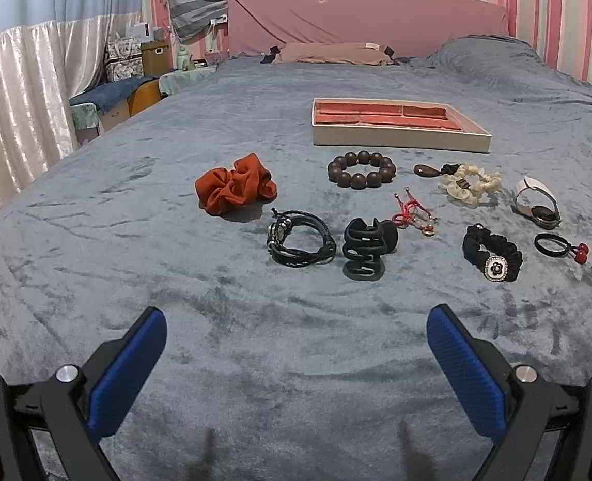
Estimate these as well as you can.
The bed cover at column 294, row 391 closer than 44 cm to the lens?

Yes

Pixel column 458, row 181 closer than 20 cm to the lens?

No

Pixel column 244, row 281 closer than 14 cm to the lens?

No

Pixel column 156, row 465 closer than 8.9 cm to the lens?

No

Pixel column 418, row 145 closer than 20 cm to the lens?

No

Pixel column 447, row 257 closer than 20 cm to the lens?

No

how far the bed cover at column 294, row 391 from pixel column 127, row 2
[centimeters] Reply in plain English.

Estimated: 268.8 cm.

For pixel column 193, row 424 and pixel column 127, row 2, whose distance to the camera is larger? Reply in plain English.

Pixel column 127, row 2, I'd say.

